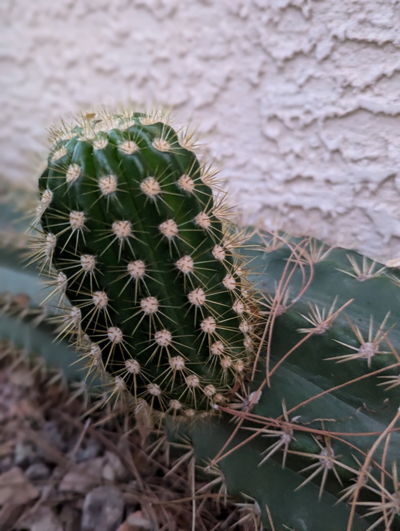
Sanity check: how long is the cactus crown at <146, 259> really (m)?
It's 0.125 m long.
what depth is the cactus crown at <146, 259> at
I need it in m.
I'd estimate 0.206 m.
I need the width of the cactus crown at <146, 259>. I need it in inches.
Approximately 2.8 in.
